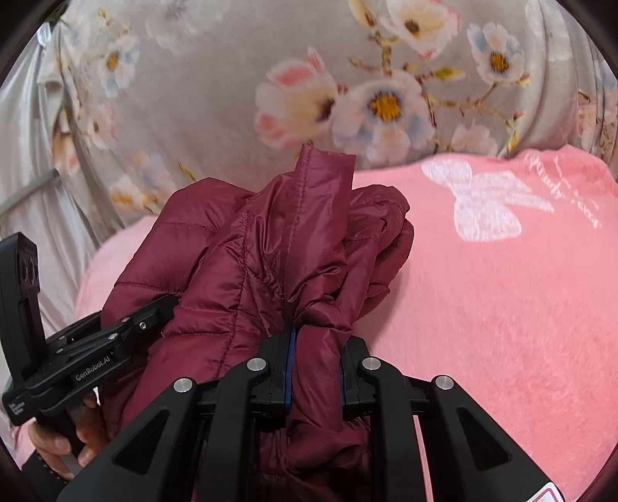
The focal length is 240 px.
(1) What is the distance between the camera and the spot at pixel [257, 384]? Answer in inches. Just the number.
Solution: 2.9
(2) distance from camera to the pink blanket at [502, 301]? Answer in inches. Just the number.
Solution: 7.1
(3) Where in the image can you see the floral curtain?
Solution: [216, 96]
